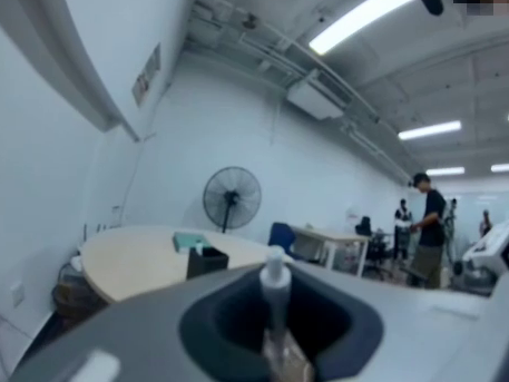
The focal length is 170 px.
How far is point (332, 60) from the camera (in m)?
2.349
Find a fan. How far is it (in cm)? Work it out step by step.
Position in the image: (232, 194)
Endpoints: (205, 211), (259, 184)
Size in pixels = sqrt((259 - 205)^2 + (211 - 184)^2) = 60 px
Real size ≈ 77.2 cm
Depth = focal length * real size / size in pixels = 170 * 77.2 / 60 = 218.7 cm
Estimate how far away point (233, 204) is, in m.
2.024
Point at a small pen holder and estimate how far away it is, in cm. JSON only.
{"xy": [212, 261], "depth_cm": 40.8}
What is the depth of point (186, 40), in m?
1.778
